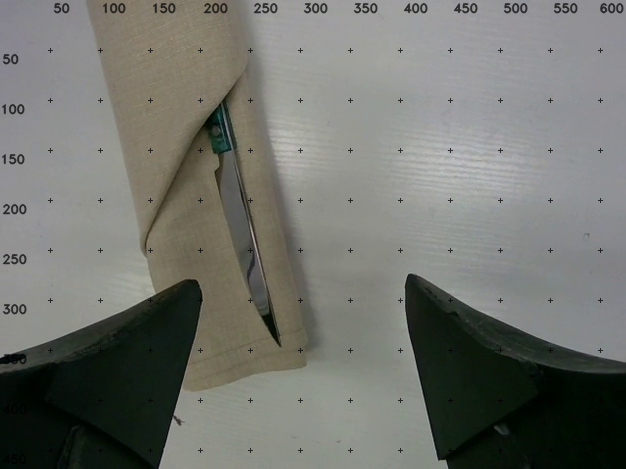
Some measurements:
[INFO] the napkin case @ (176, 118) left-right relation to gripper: left
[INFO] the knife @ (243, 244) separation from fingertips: 92 mm
